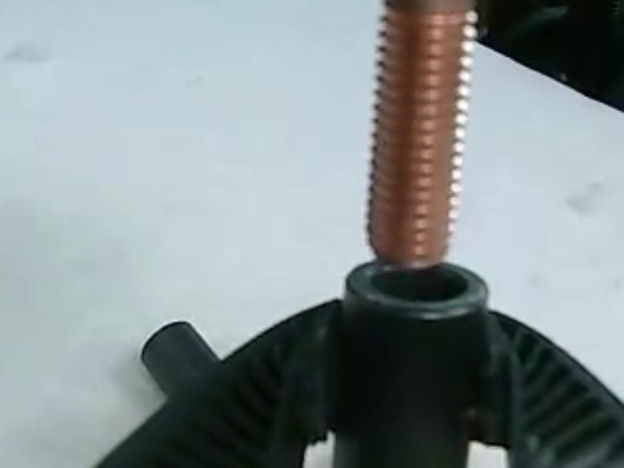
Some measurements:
How much distance separates the camera from the copper bolt seen at (x=419, y=147), in centimeters? Answer in a sentence.
It's 10.6 centimetres away.
whats closer to the camera the spot at (x=267, y=192) or the sleeve seen at (x=409, y=423)
Answer in a sentence.
It looks like the sleeve seen at (x=409, y=423) is nearer.
The spot at (x=153, y=352) — depth, in centimeters? Tell me briefly.
Around 25.7 centimetres.
Is it the spot at (x=277, y=192) or the spot at (x=16, y=316) that's farther from the camera? Tell me briefly.
The spot at (x=277, y=192), I'd say.
